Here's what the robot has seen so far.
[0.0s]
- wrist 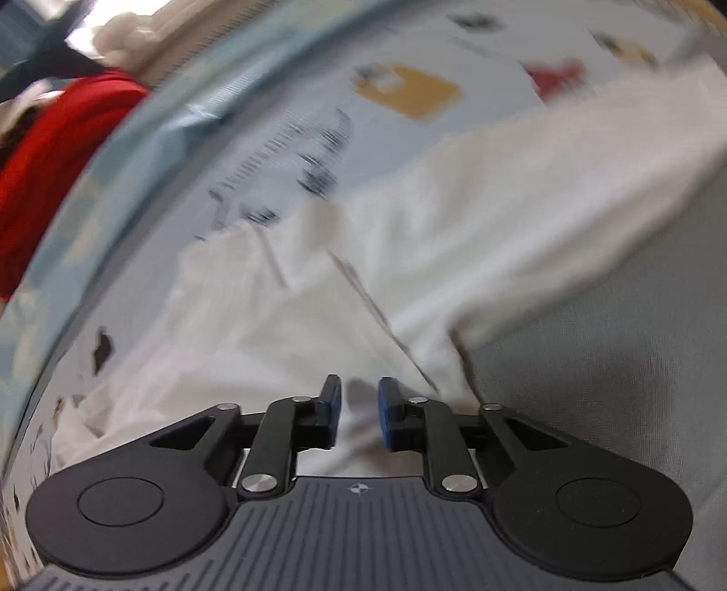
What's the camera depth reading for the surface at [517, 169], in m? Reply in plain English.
The surface at [517, 169] is at a depth of 0.204m.

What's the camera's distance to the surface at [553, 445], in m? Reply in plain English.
The depth of the surface at [553, 445] is 0.069m.

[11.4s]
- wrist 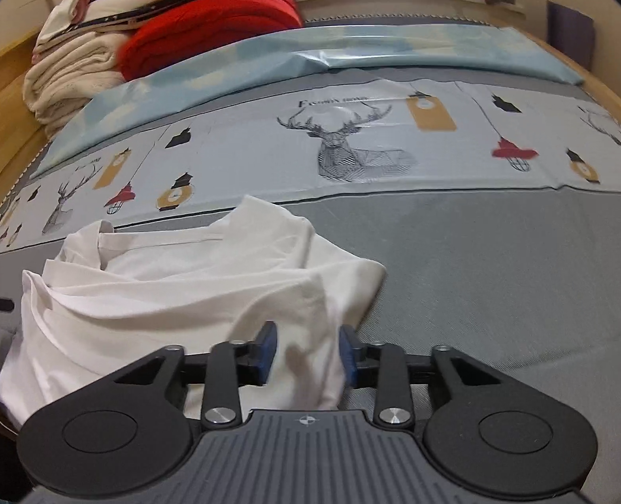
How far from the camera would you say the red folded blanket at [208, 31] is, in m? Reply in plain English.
The depth of the red folded blanket at [208, 31] is 0.612m.

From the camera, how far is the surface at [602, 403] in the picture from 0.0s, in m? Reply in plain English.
Seen from the camera, the surface at [602, 403] in the picture from 0.0s lies at a depth of 0.135m.

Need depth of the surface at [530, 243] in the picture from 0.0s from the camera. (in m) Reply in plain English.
The camera sees the surface at [530, 243] in the picture from 0.0s at a depth of 0.181m.

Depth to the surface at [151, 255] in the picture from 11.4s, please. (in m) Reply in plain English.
The scene depth at the surface at [151, 255] in the picture from 11.4s is 0.314m.

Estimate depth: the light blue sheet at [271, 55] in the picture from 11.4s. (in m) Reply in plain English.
The camera sees the light blue sheet at [271, 55] in the picture from 11.4s at a depth of 0.619m.

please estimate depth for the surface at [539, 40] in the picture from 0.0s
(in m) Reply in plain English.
The camera sees the surface at [539, 40] in the picture from 0.0s at a depth of 0.249m.

